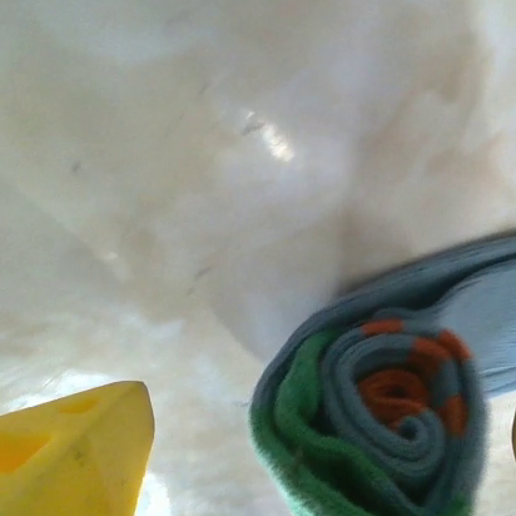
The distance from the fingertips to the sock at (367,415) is 0.007 metres.
